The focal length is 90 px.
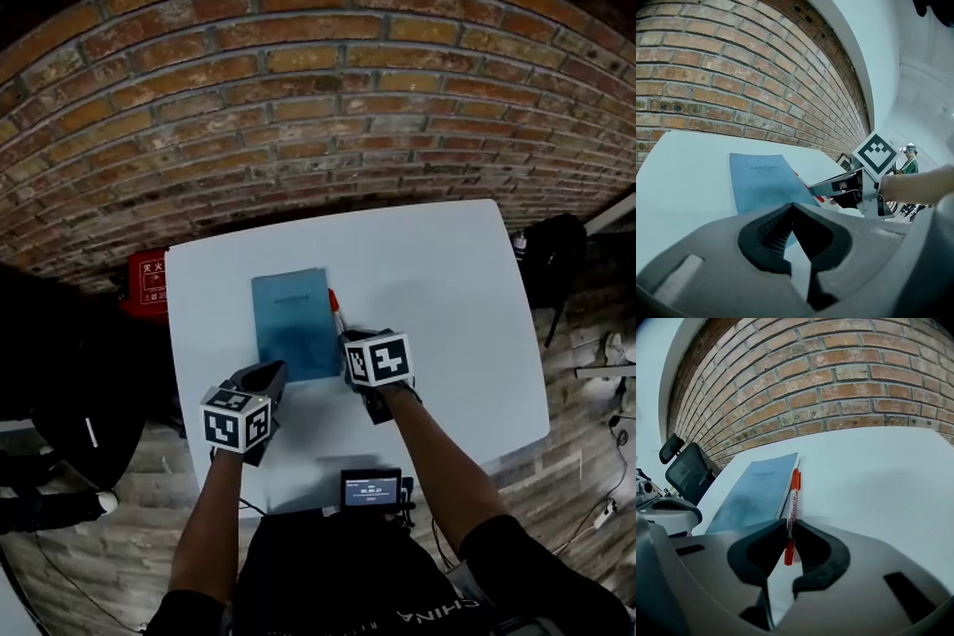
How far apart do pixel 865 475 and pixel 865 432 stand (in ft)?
0.507

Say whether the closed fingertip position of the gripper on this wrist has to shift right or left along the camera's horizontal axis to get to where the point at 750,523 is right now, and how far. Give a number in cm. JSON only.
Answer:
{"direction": "left", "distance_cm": 5.6}

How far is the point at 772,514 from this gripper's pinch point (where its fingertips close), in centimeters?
2.4

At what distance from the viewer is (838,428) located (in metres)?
0.336

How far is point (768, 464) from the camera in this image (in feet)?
0.689

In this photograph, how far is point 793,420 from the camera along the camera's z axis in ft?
1.157

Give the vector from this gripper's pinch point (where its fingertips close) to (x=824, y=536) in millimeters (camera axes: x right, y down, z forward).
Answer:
(34, 0, -39)

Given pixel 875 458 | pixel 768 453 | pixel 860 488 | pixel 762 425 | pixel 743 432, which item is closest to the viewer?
pixel 860 488

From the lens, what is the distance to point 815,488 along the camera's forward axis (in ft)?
0.474

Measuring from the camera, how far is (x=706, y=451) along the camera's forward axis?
0.671 metres

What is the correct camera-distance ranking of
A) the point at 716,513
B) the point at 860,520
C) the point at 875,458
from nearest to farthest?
the point at 860,520 < the point at 875,458 < the point at 716,513

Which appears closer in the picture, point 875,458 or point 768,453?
point 875,458

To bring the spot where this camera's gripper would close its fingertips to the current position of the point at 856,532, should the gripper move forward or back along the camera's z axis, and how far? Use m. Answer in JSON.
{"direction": "back", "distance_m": 0.022}

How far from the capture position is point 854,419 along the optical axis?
0.291 metres

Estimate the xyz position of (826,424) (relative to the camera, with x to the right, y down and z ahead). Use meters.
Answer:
(0.126, -0.211, 0.334)

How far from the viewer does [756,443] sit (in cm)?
48.6

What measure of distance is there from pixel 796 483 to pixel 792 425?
32.7 centimetres

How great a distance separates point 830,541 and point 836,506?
6.0cm

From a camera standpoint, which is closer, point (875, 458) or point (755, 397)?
point (875, 458)

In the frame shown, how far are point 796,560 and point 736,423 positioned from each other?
0.592m

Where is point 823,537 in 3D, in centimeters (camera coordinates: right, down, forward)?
(2.3, 4.9, 6.8)

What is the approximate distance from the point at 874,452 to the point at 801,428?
303 millimetres

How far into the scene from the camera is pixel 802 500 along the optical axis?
13.6 centimetres

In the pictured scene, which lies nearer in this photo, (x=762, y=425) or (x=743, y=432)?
(x=762, y=425)

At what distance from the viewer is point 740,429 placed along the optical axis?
435 millimetres

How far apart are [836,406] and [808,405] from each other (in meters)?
0.105

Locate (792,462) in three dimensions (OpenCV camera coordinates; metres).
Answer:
(-0.005, -0.028, 0.180)
